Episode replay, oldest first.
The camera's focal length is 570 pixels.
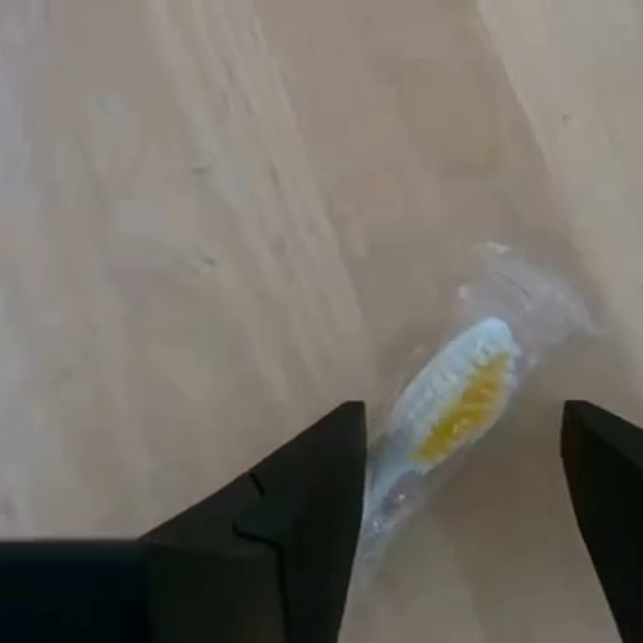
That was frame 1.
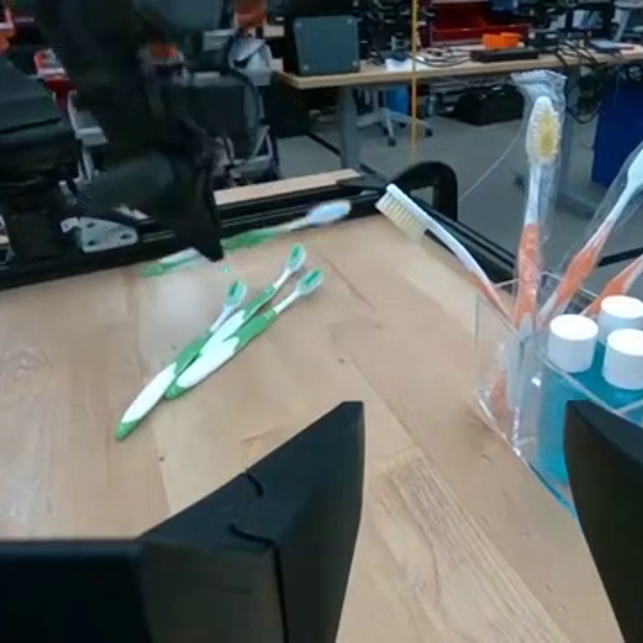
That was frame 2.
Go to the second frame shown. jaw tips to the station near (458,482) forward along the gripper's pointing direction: 7 inches.
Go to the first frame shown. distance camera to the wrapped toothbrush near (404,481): 4 inches.
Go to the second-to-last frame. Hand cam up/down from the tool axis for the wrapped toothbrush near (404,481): Down.
